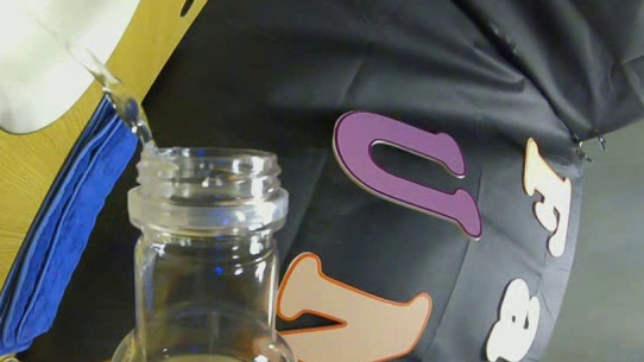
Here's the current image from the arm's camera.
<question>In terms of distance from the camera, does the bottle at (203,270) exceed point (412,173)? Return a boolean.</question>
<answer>false</answer>
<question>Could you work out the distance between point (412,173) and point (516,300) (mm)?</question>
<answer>about 511 millimetres</answer>
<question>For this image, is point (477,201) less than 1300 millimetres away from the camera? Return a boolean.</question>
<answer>true</answer>
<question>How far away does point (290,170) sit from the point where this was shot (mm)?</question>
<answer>about 644 millimetres</answer>
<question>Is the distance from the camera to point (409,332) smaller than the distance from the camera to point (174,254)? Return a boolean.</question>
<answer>false</answer>
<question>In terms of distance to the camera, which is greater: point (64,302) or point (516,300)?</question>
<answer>point (516,300)</answer>
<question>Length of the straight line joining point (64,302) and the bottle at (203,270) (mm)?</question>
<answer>about 531 millimetres</answer>
